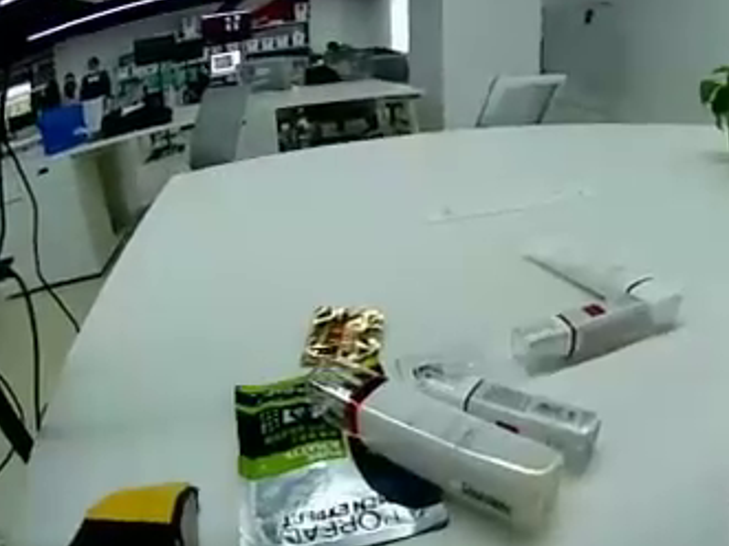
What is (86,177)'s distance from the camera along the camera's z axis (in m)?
2.333

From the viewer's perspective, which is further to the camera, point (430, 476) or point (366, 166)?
point (366, 166)

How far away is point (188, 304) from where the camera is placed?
19.50 inches

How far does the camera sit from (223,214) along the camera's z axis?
755mm

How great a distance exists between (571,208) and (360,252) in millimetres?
322

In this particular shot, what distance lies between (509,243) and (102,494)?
498 millimetres

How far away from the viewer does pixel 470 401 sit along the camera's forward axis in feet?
0.942

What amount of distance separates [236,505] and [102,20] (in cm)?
728.4

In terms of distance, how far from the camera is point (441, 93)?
2.877 meters

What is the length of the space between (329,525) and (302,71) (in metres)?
3.903

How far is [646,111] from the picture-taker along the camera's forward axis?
8.694ft

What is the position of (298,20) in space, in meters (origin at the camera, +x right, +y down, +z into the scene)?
(-1.098, -3.547, 5.933)

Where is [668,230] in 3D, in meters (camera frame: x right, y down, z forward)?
(0.411, -0.062, 0.536)

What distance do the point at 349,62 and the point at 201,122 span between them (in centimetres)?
195.4

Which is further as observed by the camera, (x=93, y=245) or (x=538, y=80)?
(x=93, y=245)

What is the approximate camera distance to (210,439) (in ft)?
1.029

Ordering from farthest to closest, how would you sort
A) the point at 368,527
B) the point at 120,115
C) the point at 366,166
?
the point at 120,115, the point at 366,166, the point at 368,527

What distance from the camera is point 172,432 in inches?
12.66

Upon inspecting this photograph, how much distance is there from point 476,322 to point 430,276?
0.334ft

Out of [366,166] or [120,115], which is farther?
[120,115]

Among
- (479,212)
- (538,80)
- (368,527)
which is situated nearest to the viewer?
(368,527)

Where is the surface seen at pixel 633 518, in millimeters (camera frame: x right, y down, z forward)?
(145, 142, 204)

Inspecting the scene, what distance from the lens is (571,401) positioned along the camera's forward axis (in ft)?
0.985
